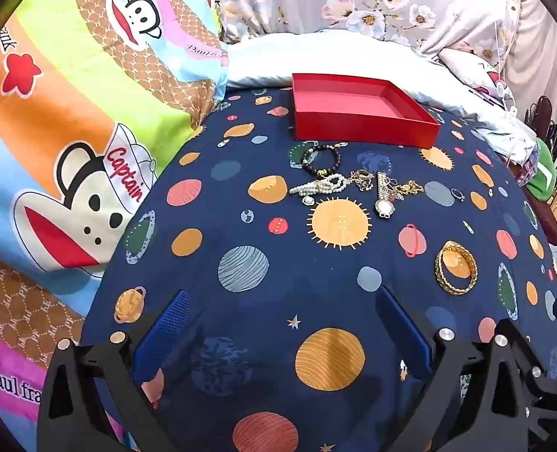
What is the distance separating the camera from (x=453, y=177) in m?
0.27

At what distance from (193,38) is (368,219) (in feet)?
2.40

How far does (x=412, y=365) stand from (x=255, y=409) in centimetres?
12.6

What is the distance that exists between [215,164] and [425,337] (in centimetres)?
30.8

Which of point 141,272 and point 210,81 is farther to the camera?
point 210,81

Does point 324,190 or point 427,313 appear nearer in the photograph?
point 427,313

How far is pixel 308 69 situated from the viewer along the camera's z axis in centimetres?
48.9

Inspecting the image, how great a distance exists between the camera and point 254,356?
15.6cm

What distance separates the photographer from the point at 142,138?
26.0cm

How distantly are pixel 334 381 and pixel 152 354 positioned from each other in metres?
0.13

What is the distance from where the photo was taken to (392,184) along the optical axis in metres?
0.26

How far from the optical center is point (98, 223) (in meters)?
0.21

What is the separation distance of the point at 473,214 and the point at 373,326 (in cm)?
22.4

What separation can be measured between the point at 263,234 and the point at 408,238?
6.05 inches

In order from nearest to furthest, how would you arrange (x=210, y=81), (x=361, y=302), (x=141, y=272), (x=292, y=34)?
(x=361, y=302)
(x=141, y=272)
(x=210, y=81)
(x=292, y=34)

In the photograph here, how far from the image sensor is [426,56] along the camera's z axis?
80.9 centimetres

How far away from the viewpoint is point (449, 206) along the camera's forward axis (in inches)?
9.38

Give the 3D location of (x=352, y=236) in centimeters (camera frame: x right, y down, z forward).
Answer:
(7.4, 1.1, 22.0)

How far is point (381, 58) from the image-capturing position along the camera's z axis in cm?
68.9

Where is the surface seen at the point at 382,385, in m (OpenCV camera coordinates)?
(0.081, 0.126, 0.132)

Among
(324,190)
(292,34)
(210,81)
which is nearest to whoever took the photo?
(324,190)

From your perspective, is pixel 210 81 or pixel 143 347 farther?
pixel 210 81

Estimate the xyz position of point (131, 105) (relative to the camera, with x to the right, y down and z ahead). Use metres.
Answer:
(-0.219, -0.176, 0.249)
